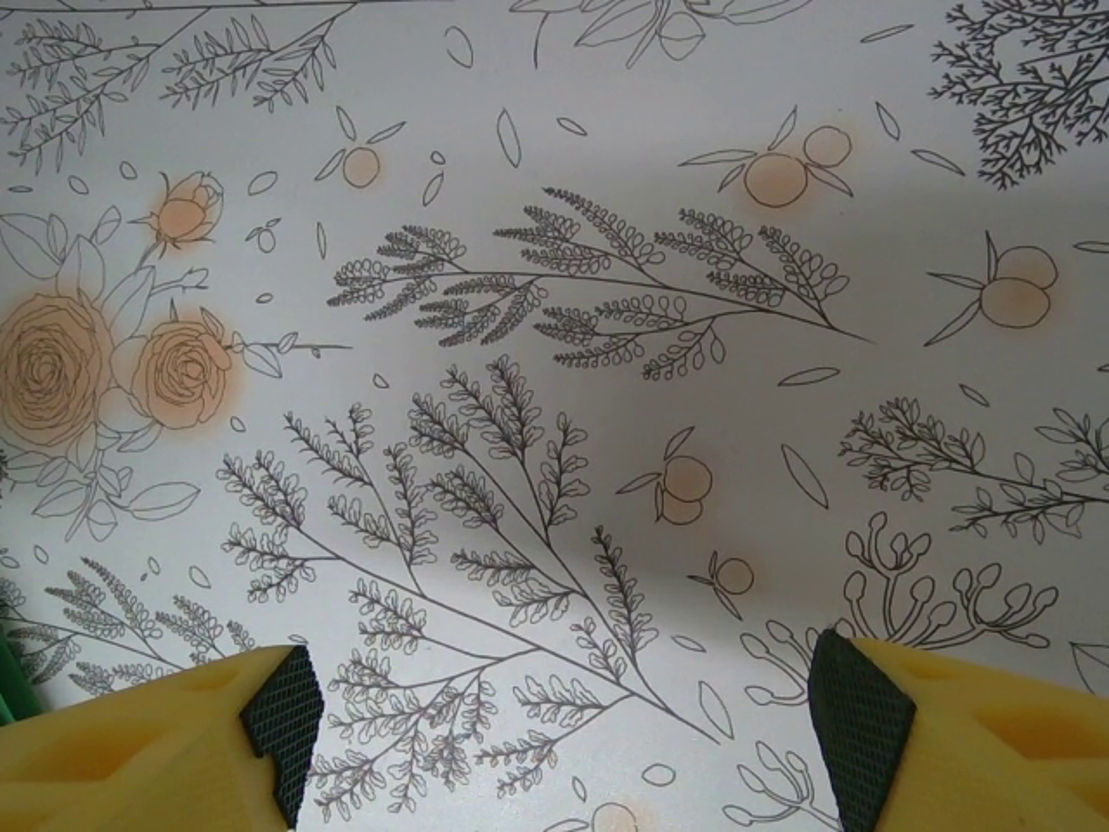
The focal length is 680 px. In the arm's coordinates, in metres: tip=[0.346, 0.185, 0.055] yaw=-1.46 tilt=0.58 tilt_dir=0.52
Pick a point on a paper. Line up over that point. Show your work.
Paper: pixel (541, 359)
Spot straight below the gripper: (618, 613)
Gap right in the picture ~ -0.014 m
Gap up in the picture ~ 0.052 m
Picture right, in the arm's axes = (cos(yaw), sin(yaw)) = (cos(-1.46), sin(-1.46)) = (0.111, -0.994)
Picture up, in the arm's axes = (-sin(yaw), cos(yaw)) = (0.994, 0.111)
Move = gap right * picture right + gap up * picture up = -0.014 * (0.111, -0.994) + 0.052 * (0.994, 0.111) = (0.050, 0.020) m
Goal = tip + move = (0.346, 0.185) + (0.050, 0.020) = (0.396, 0.205) m
Length of the move = sqrt(0.050**2 + 0.020**2) = 0.054 m
Lined up before the move (within 0.02 m)? 0.054 >= 0.02, so no
